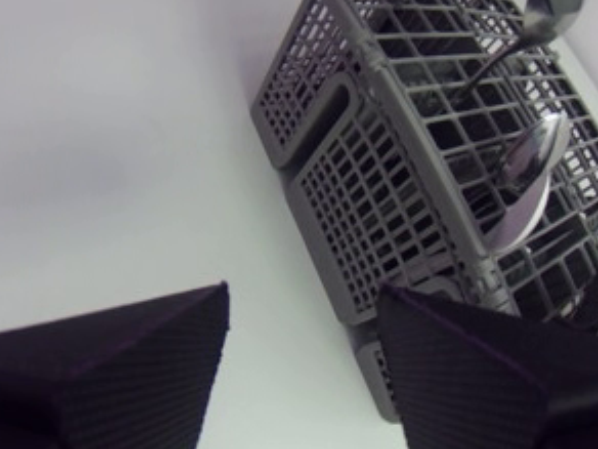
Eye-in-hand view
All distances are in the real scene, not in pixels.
distance from the point at (336,169) to the point at (15,193) is roughly 16.9 cm
The camera's distance to the point at (418,132) comes out to 16.5 cm.
The depth of the point at (328,308) is 25.7 cm.
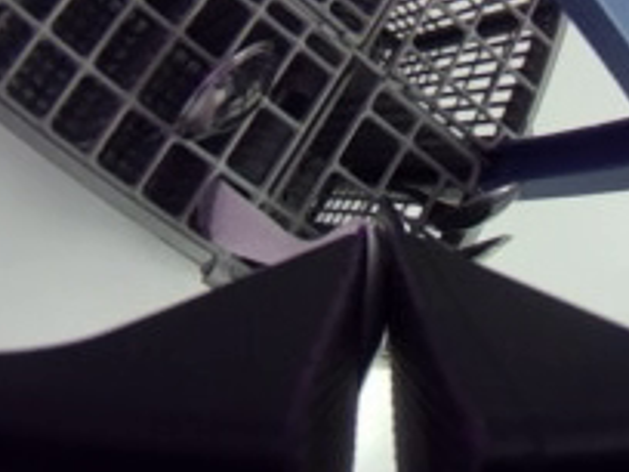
distance from the point at (164,266) to the point at (405,143) is roughly 13.7 cm
The camera's distance to the point at (405,143) comes out to 20.7 cm.
The depth of the point at (164,266) is 29.9 cm.
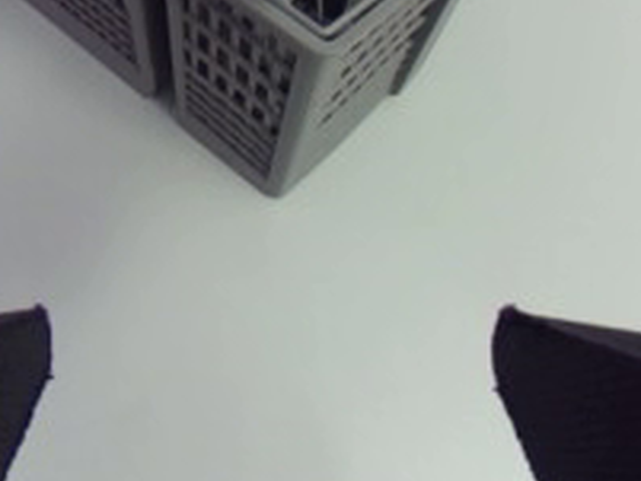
distance from the point at (1,437) to the point at (400,205) is roughly 20.0 cm
The camera's distance to the point at (365,14) comes out to 15.5 cm.
The depth of the point at (294,259) is 26.0 cm.
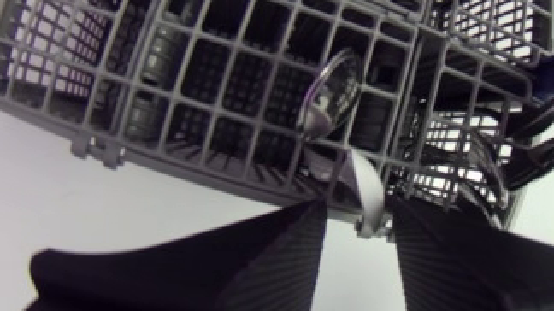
distance from the point at (431,64) to the point at (383,110) is roughly 2.6 cm
The camera's distance to the point at (48,129) comes out to 11.8 cm.
The depth of the point at (431,64) is 13.0 cm.
